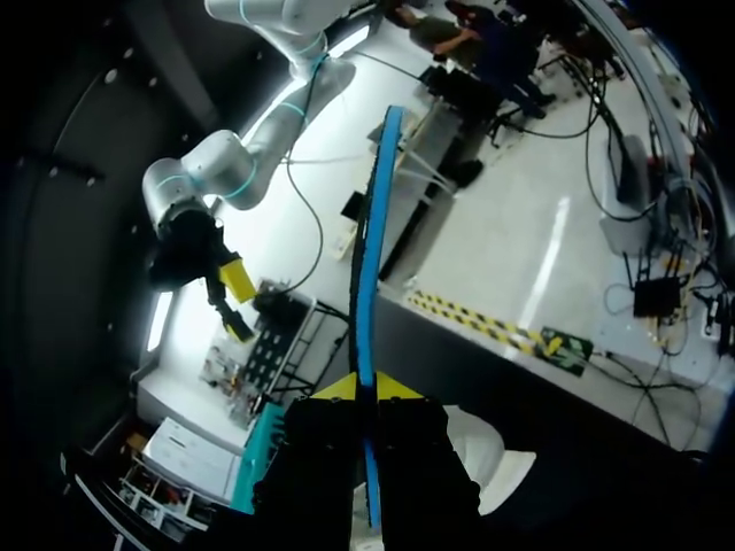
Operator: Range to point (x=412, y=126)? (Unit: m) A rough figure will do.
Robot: 2.9 m
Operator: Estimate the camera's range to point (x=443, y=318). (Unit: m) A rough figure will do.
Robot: 1.7 m
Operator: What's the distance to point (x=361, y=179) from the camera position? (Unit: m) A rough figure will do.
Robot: 2.9 m
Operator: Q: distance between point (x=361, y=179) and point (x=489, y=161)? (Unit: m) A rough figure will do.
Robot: 1.6 m
